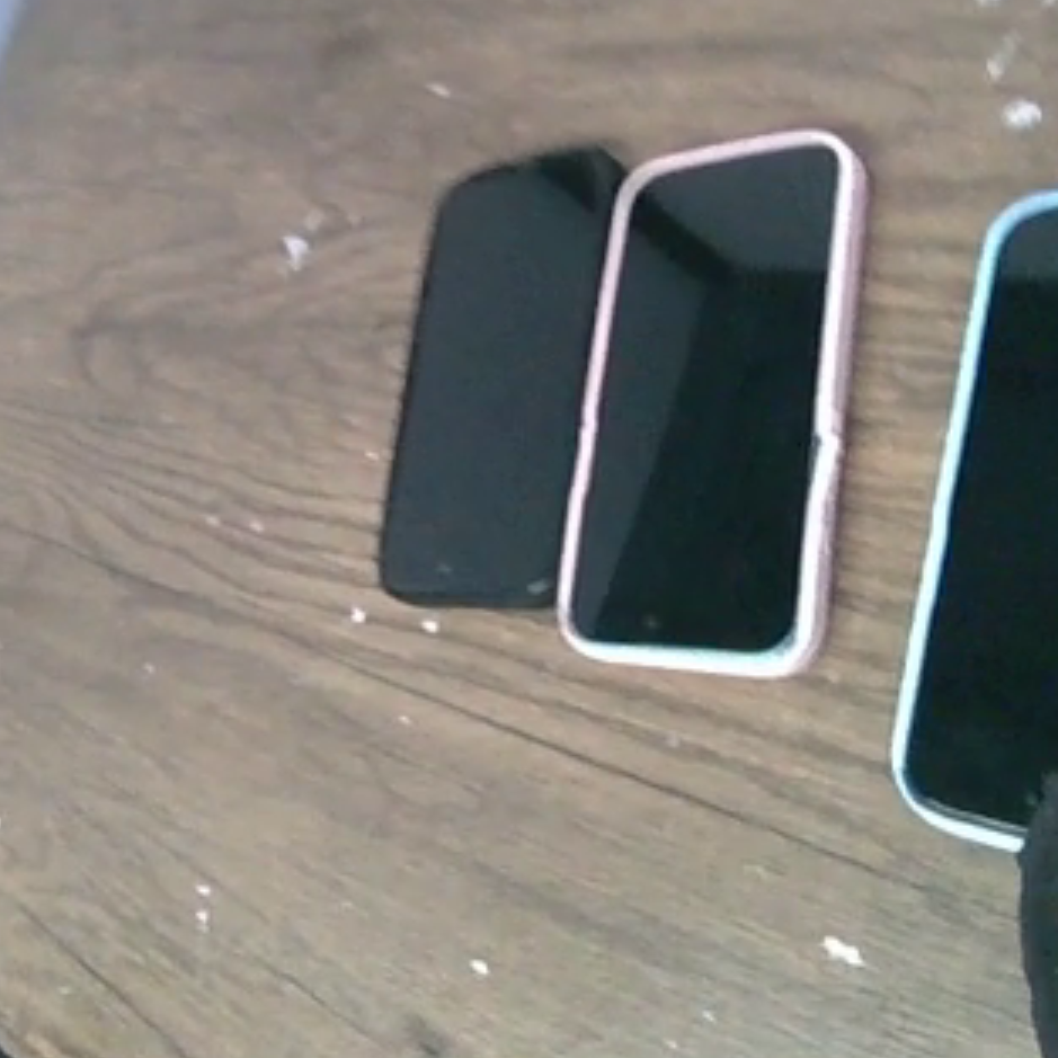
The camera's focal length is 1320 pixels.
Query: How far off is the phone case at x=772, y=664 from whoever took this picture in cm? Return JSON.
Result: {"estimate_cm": 32.9}
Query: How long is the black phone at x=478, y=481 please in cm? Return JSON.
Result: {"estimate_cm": 15.2}
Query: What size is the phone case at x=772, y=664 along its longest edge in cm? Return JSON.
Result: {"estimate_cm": 15.5}
